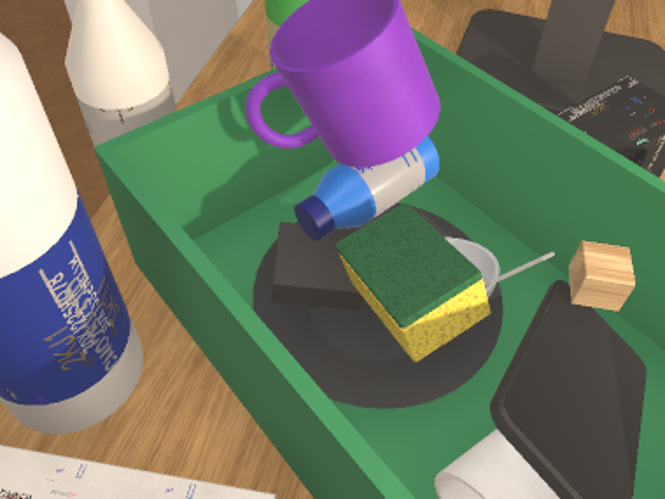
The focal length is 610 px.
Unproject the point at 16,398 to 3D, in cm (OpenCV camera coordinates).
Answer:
(-17.9, 8.3, 36.0)

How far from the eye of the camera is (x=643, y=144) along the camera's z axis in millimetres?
464

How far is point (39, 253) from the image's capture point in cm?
28.7

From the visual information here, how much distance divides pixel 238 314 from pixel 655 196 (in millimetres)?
263

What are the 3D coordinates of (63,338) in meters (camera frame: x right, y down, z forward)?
(-0.141, 0.046, 0.331)

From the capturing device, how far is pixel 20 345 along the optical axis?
1.043 ft

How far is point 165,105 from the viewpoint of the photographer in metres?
0.430

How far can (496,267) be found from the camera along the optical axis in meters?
0.422

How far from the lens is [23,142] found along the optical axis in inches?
10.01

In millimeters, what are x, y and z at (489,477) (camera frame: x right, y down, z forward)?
(79, 114, 315)

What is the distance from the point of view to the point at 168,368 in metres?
0.425

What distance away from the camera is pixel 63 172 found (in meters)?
0.293

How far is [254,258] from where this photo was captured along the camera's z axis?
1.581 feet

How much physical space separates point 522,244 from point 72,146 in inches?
66.68
